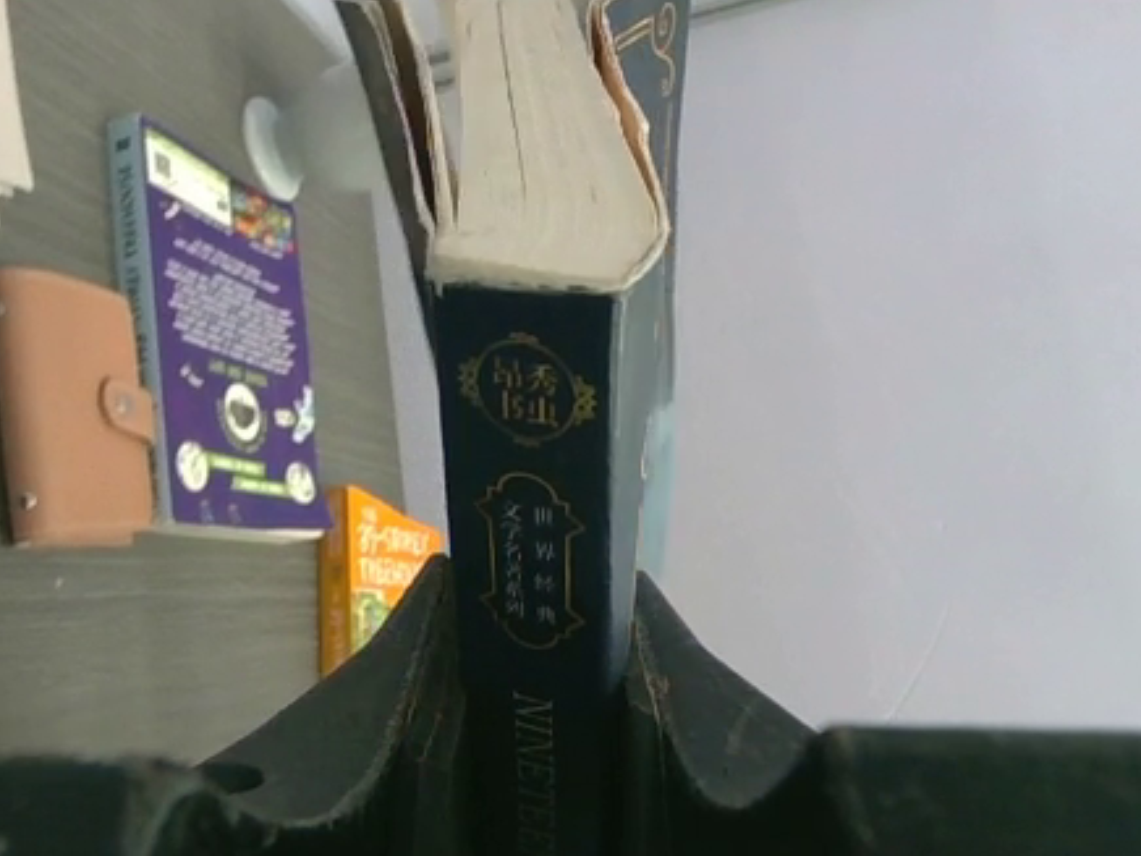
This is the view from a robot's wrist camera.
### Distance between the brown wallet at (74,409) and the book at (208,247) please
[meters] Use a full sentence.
The direct distance between the brown wallet at (74,409) and the book at (208,247) works out to 0.144 meters.

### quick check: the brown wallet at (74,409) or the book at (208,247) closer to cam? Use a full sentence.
Between the brown wallet at (74,409) and the book at (208,247), the one closer to the camera is the brown wallet.

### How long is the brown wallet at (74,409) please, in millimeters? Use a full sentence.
Tip to tip, the brown wallet at (74,409) measures about 108 millimeters.

